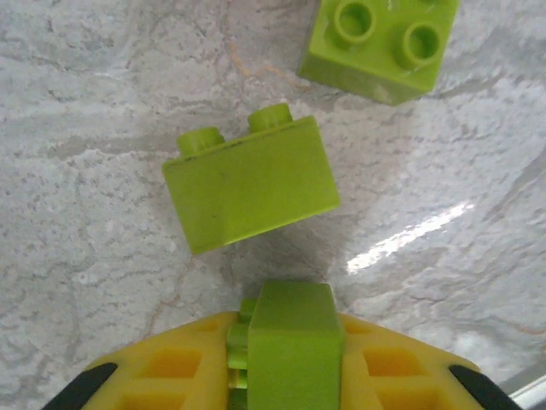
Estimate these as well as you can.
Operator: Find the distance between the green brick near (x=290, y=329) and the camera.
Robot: approx. 2.7 inches
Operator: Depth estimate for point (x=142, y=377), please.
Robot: approx. 2.4 inches
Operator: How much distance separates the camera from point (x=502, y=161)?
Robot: approx. 4.1 inches
